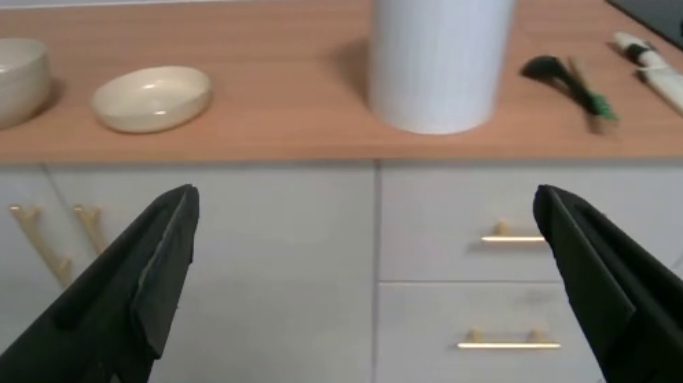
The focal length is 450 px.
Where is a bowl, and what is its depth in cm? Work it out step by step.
Pixel: (153, 98)
Opposite edges: (94, 111), (210, 88)
Apparent size = √((210 - 94)² + (111 - 88)²) = 118 px
True size ≈ 13.2 cm
Distance from the camera = focal length · true size / apparent size = 450 · 13.2 / 118 = 50.3 cm
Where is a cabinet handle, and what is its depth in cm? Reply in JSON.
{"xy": [58, 264], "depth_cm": 63.9}
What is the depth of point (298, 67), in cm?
60.2
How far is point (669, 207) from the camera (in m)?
0.529
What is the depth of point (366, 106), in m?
0.519
